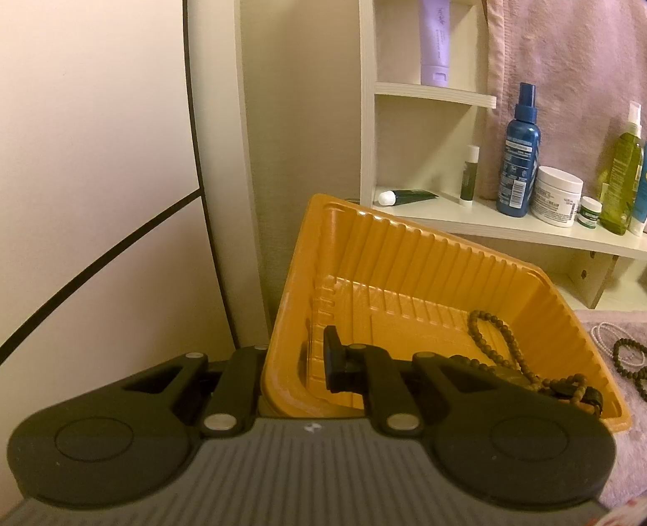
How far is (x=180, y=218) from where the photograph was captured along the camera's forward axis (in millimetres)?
343

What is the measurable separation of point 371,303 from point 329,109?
241 mm

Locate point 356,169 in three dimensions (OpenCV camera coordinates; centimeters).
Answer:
(4.2, -12.0, 38.5)

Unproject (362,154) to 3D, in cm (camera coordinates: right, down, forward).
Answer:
(3.7, -10.1, 28.0)

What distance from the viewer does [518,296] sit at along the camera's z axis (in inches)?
11.39

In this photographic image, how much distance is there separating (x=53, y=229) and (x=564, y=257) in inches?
24.19

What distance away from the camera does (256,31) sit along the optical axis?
29.6 cm

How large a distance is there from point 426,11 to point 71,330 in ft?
1.43

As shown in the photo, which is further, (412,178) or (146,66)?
(412,178)

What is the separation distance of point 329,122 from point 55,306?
0.35 metres

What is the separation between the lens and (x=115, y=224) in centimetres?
24.3

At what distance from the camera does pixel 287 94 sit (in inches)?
13.54

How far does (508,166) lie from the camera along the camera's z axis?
0.29 metres

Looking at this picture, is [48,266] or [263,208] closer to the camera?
[48,266]

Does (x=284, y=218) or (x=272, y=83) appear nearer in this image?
(x=272, y=83)

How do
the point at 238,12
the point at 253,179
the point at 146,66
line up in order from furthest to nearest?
the point at 253,179 → the point at 238,12 → the point at 146,66

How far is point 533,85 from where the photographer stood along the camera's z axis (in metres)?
0.24

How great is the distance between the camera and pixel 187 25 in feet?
0.88

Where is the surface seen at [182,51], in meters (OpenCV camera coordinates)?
(-0.164, -0.248, 0.275)

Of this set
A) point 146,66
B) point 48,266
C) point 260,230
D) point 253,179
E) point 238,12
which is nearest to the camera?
point 48,266

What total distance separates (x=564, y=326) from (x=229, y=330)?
18.41 inches

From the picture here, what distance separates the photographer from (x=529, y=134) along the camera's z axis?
0.26 metres

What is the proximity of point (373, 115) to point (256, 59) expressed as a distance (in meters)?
0.18
